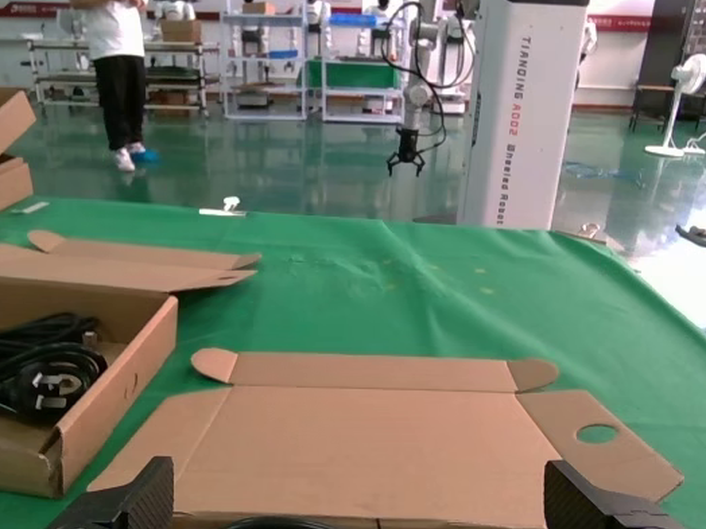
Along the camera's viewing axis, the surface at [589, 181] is 3.66 meters out.
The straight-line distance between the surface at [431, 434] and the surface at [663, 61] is 5.51 meters.
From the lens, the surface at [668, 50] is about 4.65 meters away.
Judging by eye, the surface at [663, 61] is 4.74 meters from the camera.
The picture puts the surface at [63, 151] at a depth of 3.64 meters.
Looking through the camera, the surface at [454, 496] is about 0.30 meters away.
